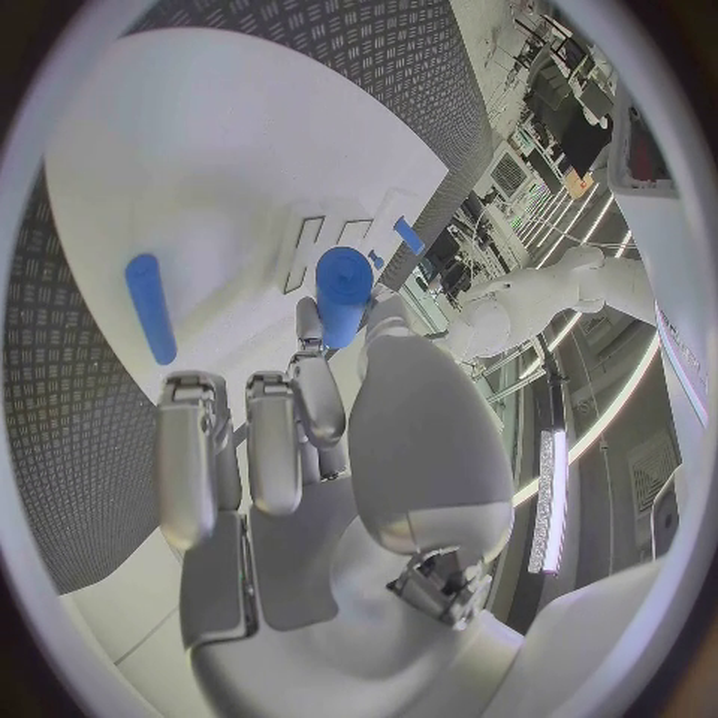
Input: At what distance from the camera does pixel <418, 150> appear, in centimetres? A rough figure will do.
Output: 15
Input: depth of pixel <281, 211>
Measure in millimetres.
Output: 104
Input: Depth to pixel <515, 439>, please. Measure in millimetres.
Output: 2066
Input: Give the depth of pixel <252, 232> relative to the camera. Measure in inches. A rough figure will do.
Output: 4
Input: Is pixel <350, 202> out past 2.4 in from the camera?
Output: yes
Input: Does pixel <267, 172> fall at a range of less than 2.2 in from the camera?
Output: no
